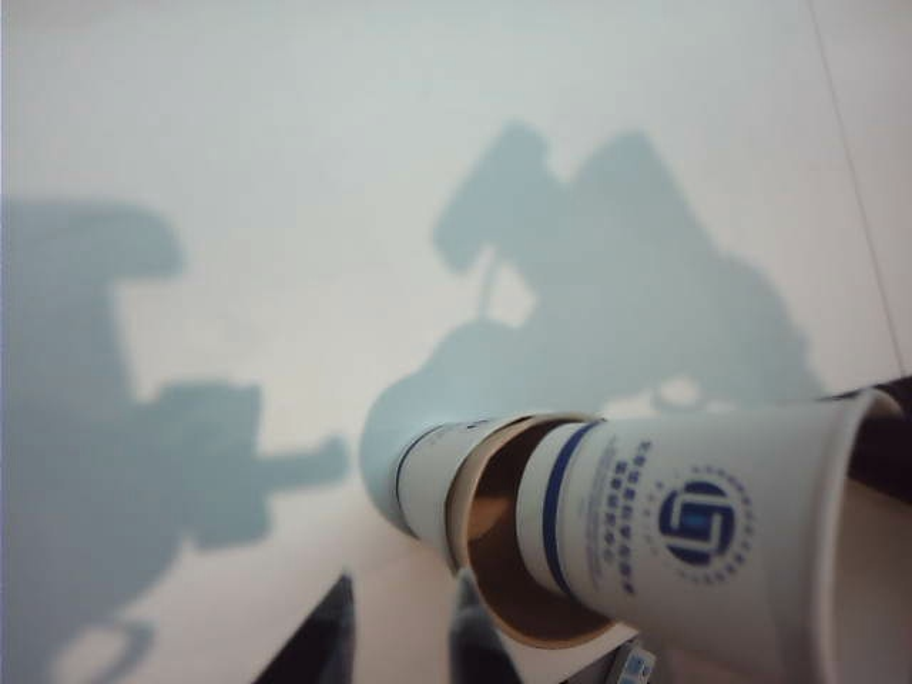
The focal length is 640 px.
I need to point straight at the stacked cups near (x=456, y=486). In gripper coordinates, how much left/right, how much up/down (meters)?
The gripper should go 0.005 m to the right and 0.063 m down.

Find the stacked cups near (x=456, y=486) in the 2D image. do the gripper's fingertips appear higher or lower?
In the 2D image, the gripper's fingertips appear lower than the stacked cups near (x=456, y=486).

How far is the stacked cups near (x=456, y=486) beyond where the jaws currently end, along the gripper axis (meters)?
Around 0.097 m to go.

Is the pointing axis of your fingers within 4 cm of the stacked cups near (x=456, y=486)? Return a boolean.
false

